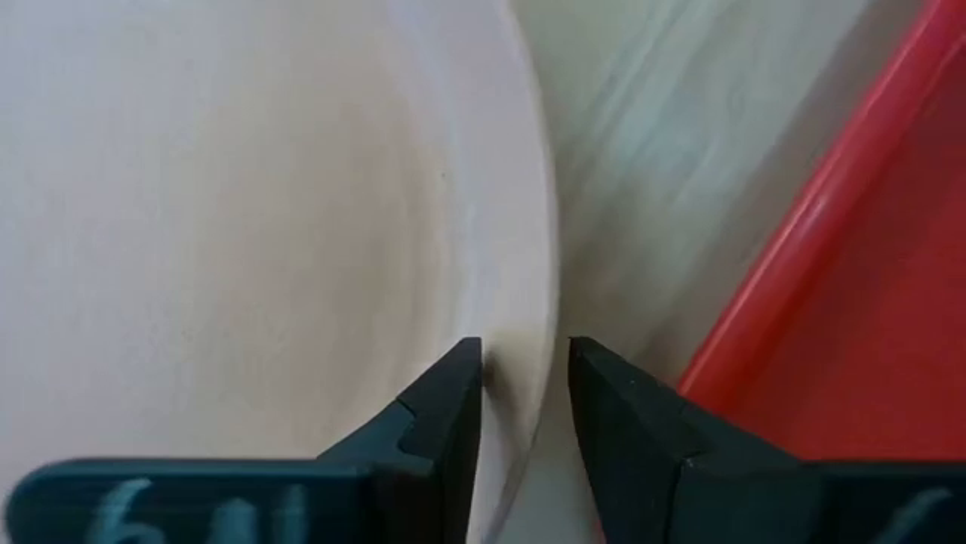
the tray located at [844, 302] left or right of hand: Right.
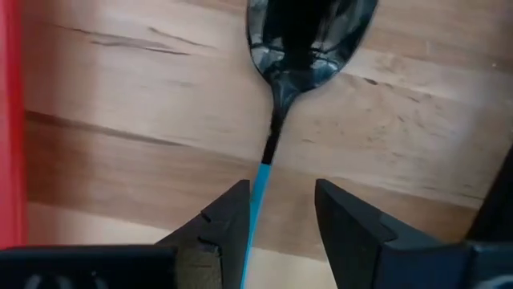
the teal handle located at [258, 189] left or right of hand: Left.
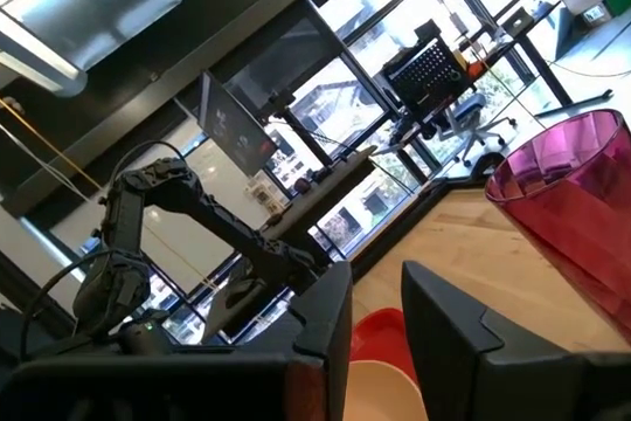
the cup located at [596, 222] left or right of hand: Right.
